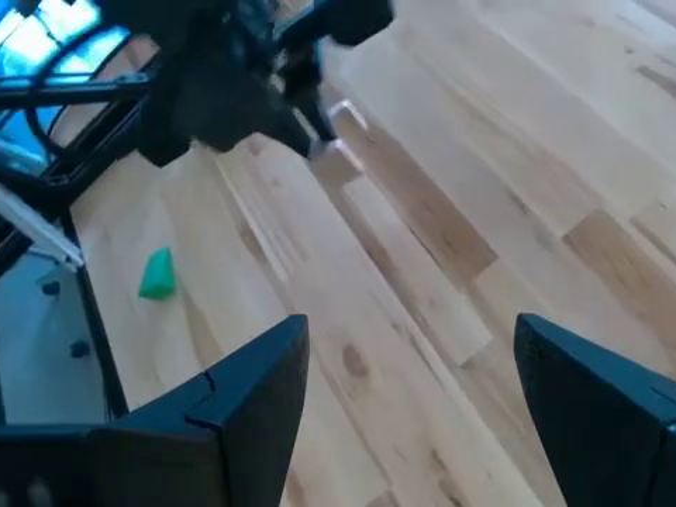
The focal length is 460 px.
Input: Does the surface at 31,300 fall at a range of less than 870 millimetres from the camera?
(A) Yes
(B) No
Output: B
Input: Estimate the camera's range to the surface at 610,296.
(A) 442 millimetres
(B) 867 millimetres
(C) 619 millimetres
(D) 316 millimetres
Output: D
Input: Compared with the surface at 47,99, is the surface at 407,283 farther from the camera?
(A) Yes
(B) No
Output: B
